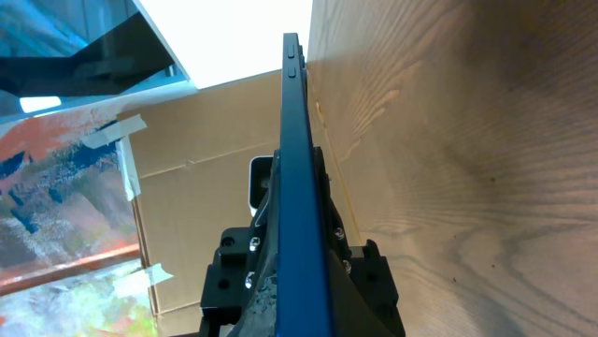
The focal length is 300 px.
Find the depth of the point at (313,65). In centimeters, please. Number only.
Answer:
85.0
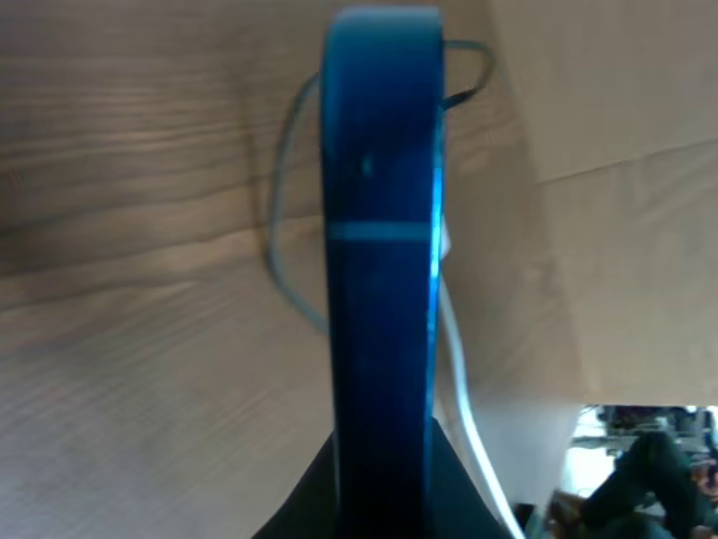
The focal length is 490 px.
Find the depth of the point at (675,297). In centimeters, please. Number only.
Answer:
69.7
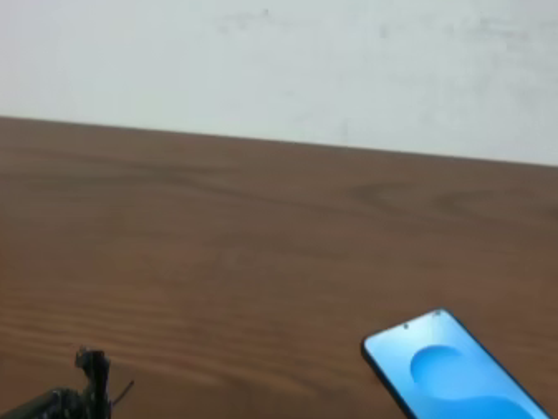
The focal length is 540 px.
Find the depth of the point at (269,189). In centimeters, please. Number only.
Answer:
54.9
